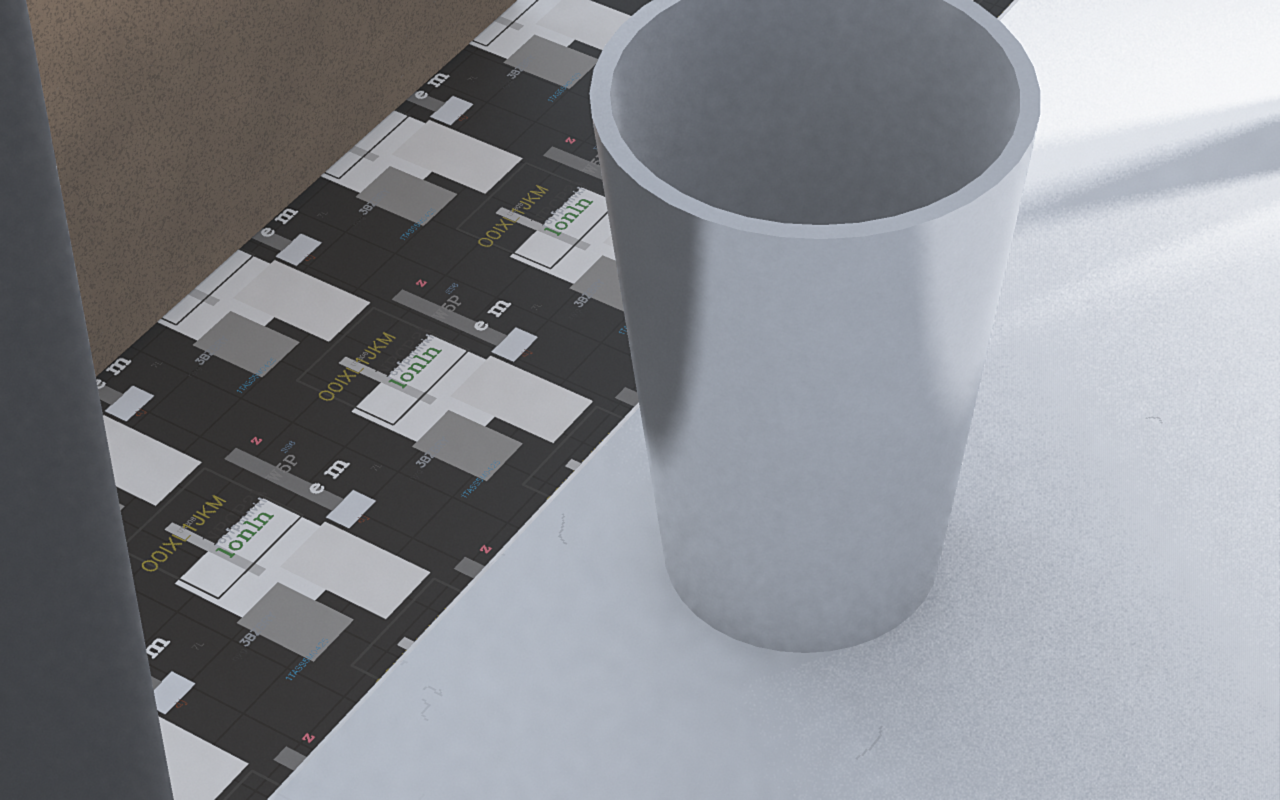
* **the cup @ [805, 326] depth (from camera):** 45.6 centimeters
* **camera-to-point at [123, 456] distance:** 188.7 centimeters
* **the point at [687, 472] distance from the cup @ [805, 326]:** 4.7 centimeters
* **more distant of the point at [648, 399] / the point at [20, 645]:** the point at [648, 399]
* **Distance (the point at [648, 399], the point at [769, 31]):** 6.1 centimeters
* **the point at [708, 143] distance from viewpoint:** 50.1 centimeters
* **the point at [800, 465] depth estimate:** 48.0 centimeters
